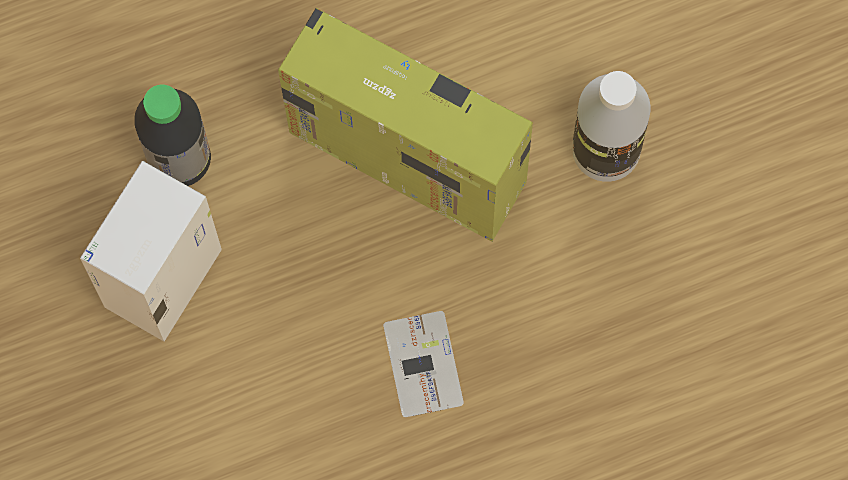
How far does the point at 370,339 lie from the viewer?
2.289m

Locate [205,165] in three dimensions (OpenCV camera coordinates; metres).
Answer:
(-0.191, -0.065, 2.315)

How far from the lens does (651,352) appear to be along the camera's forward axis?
89.92 inches

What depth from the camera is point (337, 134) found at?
2.261 metres

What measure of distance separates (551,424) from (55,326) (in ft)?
1.437

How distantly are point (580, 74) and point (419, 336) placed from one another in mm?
279

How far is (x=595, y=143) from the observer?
2.234 meters

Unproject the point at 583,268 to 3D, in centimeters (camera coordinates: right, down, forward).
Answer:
(13.9, 2.5, 230.5)

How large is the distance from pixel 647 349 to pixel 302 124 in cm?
35.7

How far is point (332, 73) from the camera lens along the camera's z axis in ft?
7.137

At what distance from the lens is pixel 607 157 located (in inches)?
88.92

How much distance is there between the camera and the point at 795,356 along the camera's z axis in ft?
7.488

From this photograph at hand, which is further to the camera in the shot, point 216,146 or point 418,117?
point 216,146

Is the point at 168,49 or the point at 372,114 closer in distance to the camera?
the point at 372,114

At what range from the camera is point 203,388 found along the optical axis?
2278 mm

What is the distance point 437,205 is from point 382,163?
0.066 m
